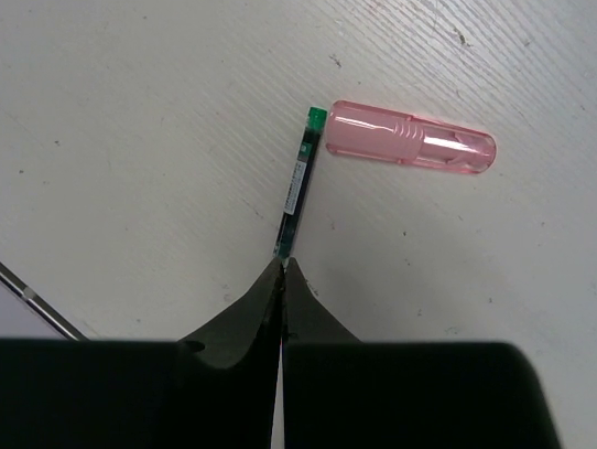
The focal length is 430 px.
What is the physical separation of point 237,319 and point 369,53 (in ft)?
0.565

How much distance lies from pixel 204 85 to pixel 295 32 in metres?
0.058

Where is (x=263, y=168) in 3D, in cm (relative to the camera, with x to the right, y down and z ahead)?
(-2.0, -3.2, 24.4)

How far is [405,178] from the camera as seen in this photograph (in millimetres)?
231

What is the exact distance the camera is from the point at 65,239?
284 millimetres

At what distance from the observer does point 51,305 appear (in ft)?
0.984

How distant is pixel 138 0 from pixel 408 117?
0.522 ft

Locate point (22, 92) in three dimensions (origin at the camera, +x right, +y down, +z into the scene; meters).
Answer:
(-0.168, -0.081, 0.261)

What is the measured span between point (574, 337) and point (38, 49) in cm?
34.8

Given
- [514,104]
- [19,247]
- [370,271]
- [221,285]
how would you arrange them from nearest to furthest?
1. [514,104]
2. [370,271]
3. [221,285]
4. [19,247]

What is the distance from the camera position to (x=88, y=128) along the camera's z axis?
0.259 m

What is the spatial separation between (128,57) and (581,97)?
0.782ft

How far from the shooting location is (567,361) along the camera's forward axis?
0.240m

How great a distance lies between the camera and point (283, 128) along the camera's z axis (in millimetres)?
236

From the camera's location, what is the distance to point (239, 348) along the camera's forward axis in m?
0.076

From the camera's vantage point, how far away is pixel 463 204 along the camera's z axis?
0.750 ft

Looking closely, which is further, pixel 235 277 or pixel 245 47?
pixel 235 277

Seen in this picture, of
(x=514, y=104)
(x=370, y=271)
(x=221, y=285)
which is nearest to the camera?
(x=514, y=104)

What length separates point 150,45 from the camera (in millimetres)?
238

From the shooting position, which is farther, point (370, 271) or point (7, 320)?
point (7, 320)

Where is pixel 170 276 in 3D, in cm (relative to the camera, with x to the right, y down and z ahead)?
(-8.2, 3.3, 27.5)

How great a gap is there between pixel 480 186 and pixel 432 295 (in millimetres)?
66

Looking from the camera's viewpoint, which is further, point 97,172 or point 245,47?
point 97,172
